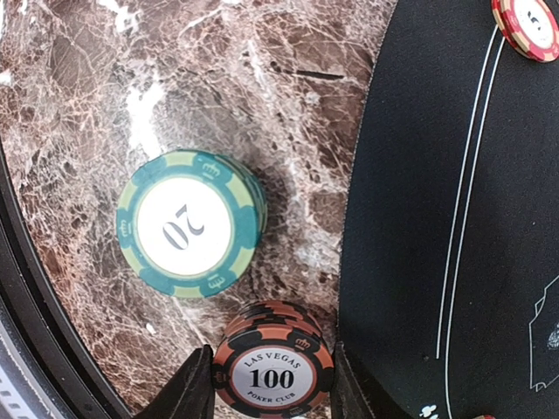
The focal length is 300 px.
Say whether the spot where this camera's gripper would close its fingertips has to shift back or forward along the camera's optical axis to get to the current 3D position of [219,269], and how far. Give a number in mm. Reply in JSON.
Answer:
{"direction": "back", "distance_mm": 17}

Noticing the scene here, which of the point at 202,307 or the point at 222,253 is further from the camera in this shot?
the point at 202,307

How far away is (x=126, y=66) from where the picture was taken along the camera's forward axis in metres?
0.10

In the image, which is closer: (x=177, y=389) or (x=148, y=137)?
(x=177, y=389)

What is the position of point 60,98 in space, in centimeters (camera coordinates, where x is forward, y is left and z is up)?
(10.0, 9.1, 4.8)

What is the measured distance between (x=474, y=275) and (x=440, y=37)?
99 millimetres

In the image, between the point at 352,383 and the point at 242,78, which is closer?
the point at 352,383

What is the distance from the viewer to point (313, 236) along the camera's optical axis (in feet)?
0.35

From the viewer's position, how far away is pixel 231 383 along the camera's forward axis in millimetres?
86

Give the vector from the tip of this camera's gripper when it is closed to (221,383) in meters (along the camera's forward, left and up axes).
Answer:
(-0.008, 0.017, -0.005)

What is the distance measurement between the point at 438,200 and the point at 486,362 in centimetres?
9.3

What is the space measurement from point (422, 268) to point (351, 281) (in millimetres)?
29

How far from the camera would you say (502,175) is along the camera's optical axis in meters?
0.10

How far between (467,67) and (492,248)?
0.249 feet

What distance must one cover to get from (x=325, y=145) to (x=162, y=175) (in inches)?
2.22

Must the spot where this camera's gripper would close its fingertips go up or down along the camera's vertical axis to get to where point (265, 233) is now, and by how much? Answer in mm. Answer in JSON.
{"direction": "up", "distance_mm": 44}

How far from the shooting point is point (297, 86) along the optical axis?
99mm

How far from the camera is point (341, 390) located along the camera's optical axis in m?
0.08

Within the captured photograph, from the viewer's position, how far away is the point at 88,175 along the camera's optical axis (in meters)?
0.10

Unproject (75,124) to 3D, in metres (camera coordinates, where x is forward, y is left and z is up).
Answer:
(0.102, 0.081, 0.035)

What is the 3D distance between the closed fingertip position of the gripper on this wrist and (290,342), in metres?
0.02

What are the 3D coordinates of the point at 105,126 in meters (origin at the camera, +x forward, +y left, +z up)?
(0.102, 0.065, 0.033)

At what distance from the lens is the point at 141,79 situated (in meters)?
0.10

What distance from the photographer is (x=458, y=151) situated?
9.9 centimetres

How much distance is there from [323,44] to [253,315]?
0.10 m
